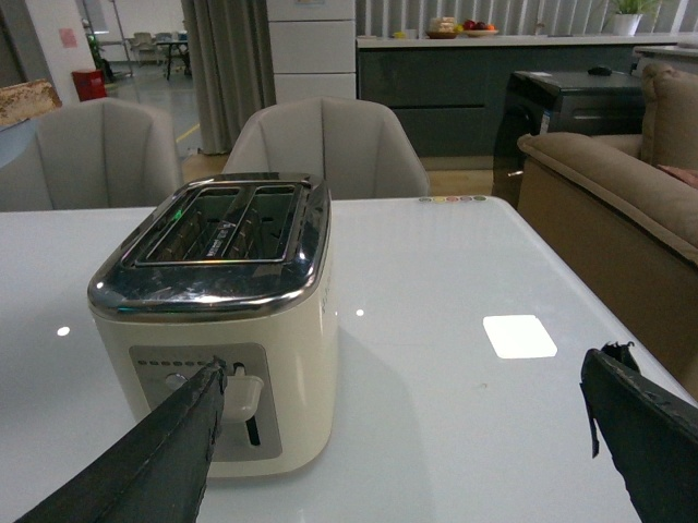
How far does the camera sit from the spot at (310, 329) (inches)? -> 11.3
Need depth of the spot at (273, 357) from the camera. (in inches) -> 10.6
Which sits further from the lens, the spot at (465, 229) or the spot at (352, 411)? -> spot at (465, 229)
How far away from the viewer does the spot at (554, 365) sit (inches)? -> 18.4
